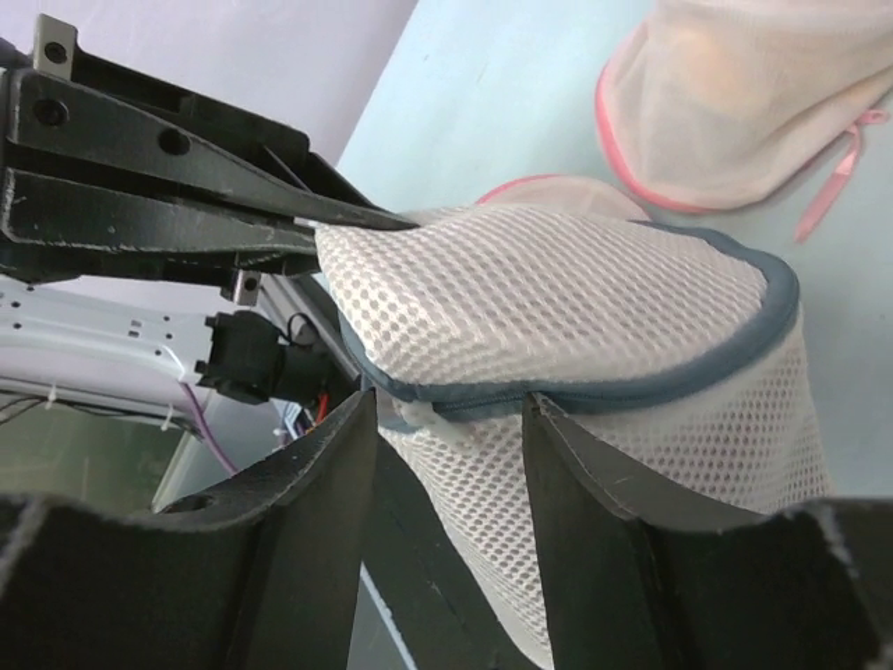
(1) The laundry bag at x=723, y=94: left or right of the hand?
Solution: right
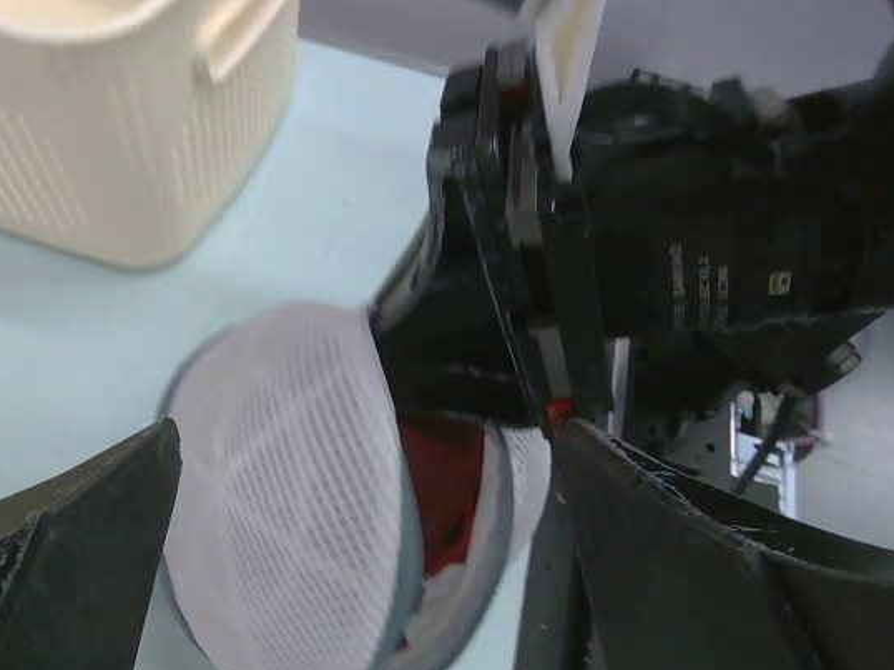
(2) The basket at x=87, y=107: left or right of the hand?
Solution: left
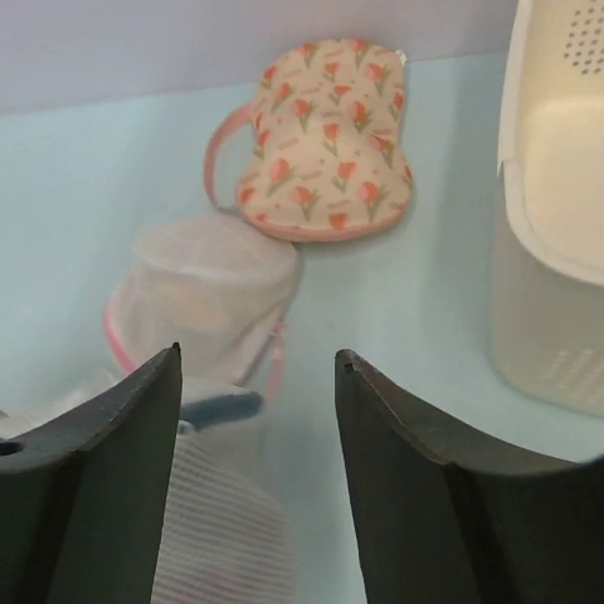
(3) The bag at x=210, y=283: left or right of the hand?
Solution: left
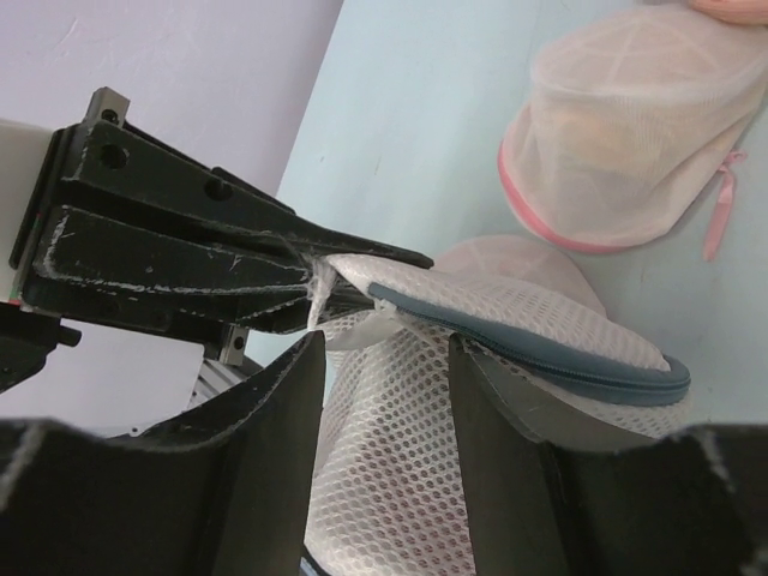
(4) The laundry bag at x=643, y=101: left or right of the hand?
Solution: right
